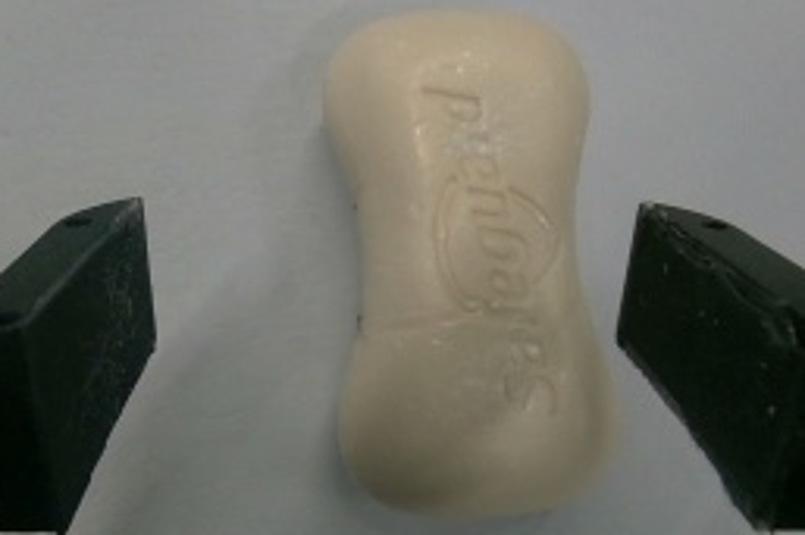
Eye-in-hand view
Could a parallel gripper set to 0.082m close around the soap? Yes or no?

Yes

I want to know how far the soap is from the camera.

0.117m

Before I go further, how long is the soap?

0.093m

